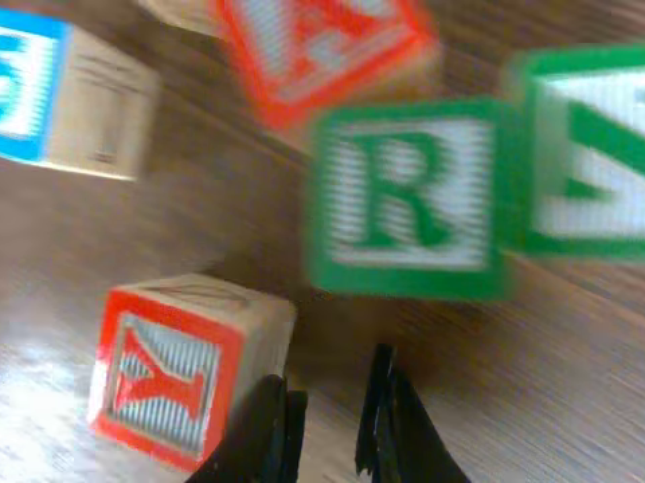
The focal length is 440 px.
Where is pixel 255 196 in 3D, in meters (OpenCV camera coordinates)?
(-0.016, -0.011, 0.106)

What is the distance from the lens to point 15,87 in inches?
3.42

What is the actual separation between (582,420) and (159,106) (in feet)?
0.398

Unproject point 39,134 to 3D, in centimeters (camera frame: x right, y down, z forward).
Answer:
(-5.7, -2.2, 8.6)

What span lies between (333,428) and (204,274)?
4.9 centimetres

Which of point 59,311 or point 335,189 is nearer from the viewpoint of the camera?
point 335,189

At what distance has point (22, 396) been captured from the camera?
129 millimetres

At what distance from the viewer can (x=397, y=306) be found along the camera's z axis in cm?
9.8

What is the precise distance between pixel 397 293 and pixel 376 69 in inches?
1.36

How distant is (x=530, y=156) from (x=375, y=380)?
5.7cm

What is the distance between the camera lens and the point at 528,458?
9.2 cm

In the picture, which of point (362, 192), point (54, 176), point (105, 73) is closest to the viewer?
point (362, 192)

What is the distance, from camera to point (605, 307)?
0.087 meters

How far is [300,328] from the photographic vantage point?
10.4 centimetres

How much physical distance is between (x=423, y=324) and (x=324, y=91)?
2.14 inches

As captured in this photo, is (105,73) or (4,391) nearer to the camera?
(105,73)

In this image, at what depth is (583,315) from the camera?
0.289 ft

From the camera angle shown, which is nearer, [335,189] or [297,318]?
[335,189]

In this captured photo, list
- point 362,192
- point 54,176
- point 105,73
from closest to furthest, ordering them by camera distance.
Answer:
point 362,192 → point 105,73 → point 54,176

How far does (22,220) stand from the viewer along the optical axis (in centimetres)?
12.6

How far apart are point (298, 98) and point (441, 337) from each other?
59 millimetres

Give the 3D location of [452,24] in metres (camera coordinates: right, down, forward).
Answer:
(0.027, -0.046, 0.093)

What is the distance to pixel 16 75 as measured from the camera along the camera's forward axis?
87mm
